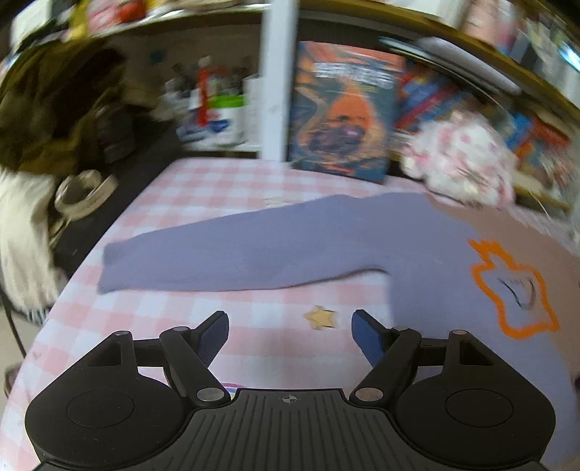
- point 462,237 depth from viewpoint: 13 in.
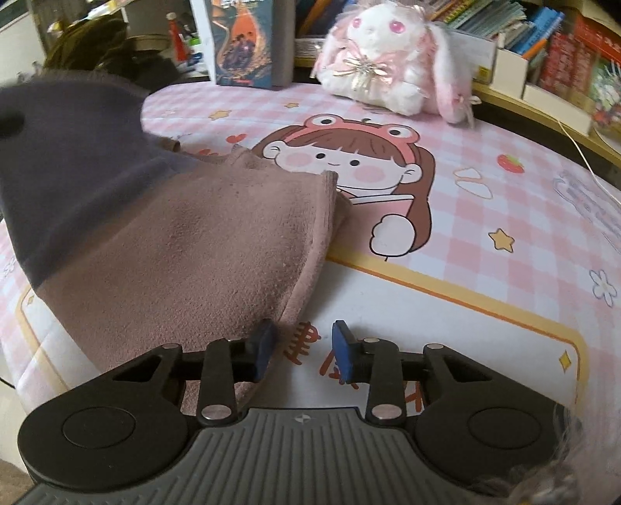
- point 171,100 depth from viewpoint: 19 in.
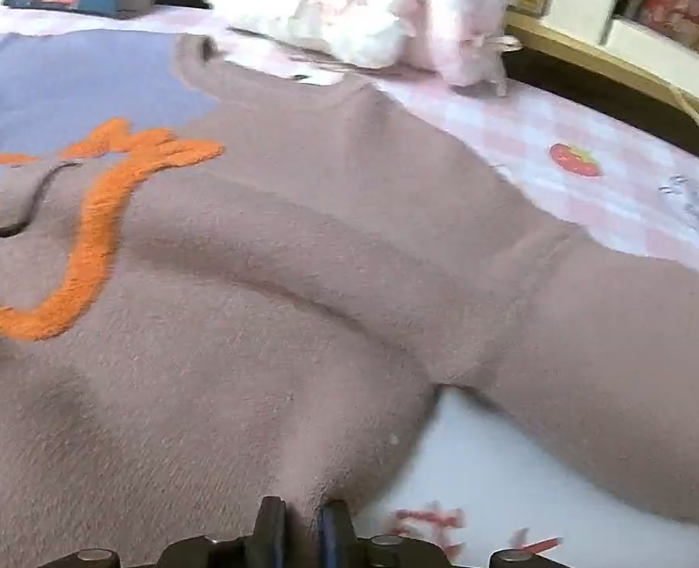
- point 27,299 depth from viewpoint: 7 in.
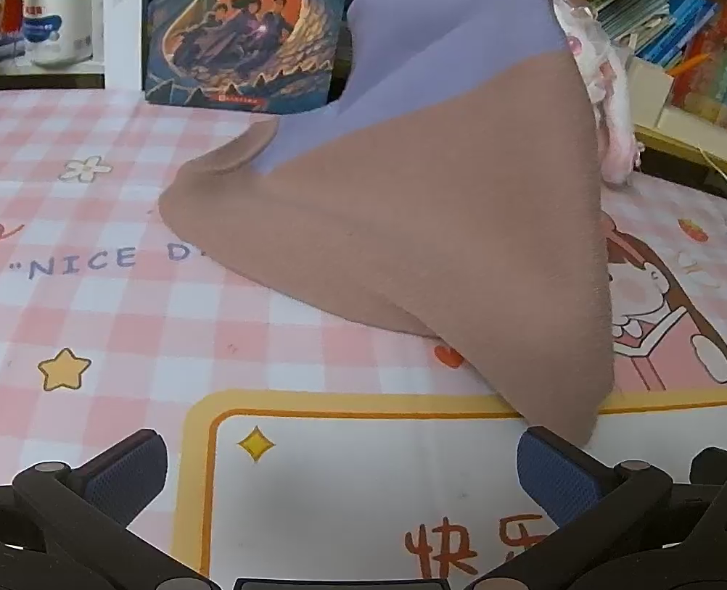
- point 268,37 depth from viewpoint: 16 in.
